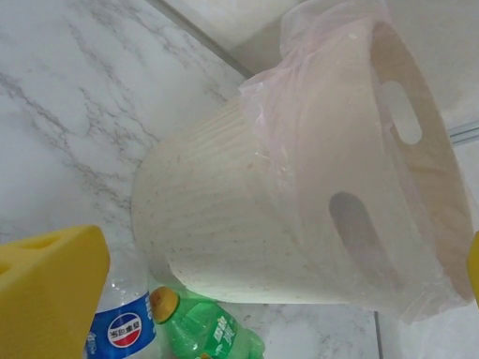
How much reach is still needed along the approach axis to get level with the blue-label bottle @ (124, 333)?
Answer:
about 11 cm
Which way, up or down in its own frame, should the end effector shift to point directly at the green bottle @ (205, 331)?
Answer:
down
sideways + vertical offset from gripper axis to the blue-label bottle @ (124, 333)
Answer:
14 cm to the left and 22 cm down
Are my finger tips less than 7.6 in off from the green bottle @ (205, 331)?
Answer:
nope
